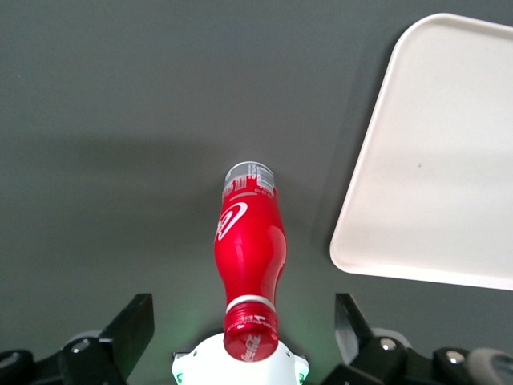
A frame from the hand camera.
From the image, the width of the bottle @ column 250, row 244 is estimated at 4.5 centimeters.
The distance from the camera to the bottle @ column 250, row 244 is 19.3 centimeters.
